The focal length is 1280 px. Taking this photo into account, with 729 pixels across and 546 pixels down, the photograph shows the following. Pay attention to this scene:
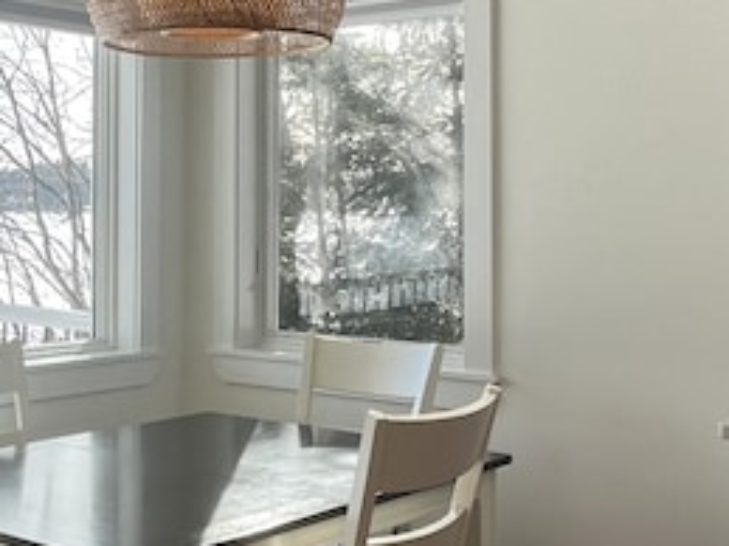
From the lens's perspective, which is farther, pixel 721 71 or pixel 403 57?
pixel 403 57

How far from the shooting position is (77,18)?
150 inches

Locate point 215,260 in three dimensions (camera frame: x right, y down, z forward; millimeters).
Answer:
(-490, -43, 4170)

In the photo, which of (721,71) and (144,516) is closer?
(144,516)

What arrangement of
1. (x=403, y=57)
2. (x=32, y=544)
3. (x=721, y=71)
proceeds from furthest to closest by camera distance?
(x=403, y=57)
(x=721, y=71)
(x=32, y=544)

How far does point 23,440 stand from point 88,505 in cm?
83

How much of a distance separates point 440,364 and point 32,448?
3.43 ft

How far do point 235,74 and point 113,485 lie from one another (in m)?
1.87

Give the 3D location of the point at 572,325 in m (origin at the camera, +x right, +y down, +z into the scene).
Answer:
(0.55, 0.13, 3.47)

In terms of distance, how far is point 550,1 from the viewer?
3.45 metres

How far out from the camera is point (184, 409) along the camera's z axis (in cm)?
425

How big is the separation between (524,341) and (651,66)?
81cm

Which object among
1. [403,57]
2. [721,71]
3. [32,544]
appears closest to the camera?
[32,544]

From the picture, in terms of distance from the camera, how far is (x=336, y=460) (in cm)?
281

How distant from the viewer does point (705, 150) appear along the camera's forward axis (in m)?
3.23

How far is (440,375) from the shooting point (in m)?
3.55

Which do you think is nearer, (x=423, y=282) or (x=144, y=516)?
(x=144, y=516)

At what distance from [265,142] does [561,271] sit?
3.79ft

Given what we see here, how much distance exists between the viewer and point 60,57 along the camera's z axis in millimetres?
3938

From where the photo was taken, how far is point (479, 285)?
360cm

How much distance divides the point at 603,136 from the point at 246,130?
1253 millimetres

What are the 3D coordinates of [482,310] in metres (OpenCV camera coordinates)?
(0.32, 0.10, 3.60)

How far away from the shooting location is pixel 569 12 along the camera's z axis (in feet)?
11.2
